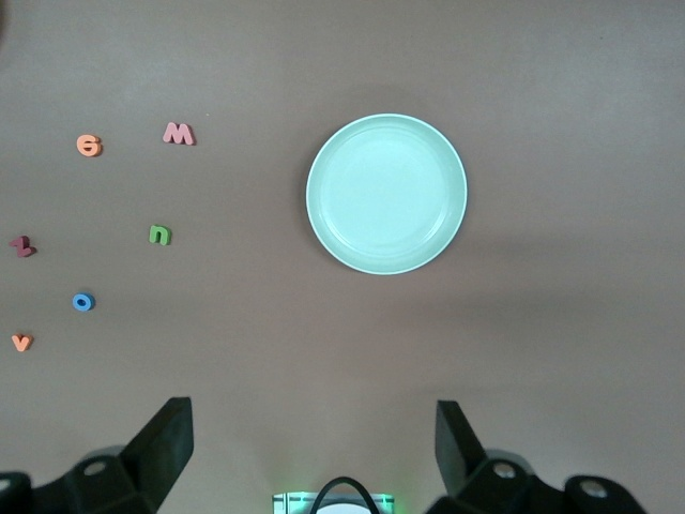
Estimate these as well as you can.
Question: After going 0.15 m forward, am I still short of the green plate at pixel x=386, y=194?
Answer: Yes

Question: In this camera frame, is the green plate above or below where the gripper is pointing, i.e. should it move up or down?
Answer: Up

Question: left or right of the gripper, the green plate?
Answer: Right

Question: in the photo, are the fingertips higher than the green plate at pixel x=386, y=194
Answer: No

